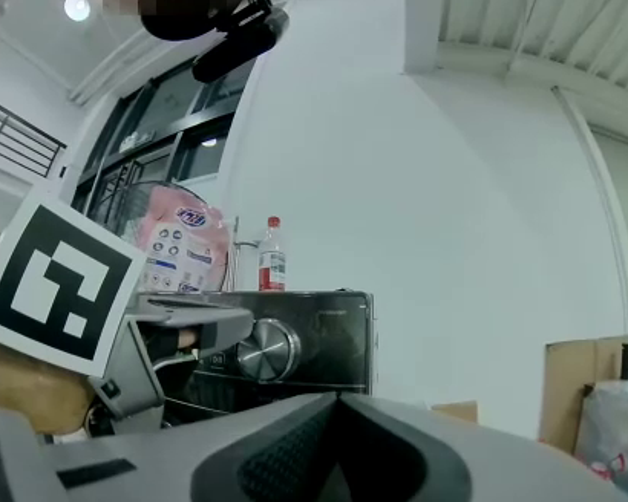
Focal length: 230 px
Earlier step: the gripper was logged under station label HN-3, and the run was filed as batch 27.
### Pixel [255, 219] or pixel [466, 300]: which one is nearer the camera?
pixel [466, 300]

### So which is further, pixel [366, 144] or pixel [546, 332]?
pixel [366, 144]

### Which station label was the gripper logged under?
The gripper was logged under station label HN-3.

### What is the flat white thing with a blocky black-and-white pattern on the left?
A square fiducial marker.

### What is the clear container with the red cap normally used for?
Holding a liquid.

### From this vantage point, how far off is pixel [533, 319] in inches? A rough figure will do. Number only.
28

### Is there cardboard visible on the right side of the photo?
Yes, there is.

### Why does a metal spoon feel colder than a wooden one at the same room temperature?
Metal conducts heat away from your hand faster than wood does.

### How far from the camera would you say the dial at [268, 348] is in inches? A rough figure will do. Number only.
8

